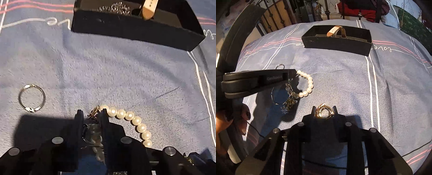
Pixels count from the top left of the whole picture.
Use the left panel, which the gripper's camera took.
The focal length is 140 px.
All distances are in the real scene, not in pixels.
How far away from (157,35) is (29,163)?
0.198 meters

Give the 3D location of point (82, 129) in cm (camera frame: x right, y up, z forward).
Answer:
(-1.7, -2.9, 9.7)

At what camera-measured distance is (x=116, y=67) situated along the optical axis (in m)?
0.168

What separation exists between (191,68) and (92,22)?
162 mm

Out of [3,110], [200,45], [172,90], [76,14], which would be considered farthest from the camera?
[200,45]

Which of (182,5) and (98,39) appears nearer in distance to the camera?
(98,39)

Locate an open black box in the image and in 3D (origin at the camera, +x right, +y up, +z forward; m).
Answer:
(136, 28), at (0.038, 0.074, 0.171)

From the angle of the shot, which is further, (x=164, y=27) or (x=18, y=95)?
(x=164, y=27)

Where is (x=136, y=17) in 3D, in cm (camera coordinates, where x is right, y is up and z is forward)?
(3.5, 8.2, 15.2)

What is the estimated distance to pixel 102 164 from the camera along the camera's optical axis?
0.408 feet

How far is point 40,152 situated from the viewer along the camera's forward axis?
0.067 metres

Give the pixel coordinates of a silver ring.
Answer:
[31,97]

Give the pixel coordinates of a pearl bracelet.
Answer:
(136, 122)

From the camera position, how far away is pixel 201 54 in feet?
0.692

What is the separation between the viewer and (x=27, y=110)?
0.127 m

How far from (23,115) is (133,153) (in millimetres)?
112

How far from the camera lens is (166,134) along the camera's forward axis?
149 mm

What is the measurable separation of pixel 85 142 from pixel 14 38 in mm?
153

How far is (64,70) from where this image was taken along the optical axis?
15.3 cm

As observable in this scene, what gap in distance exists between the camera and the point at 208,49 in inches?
8.55
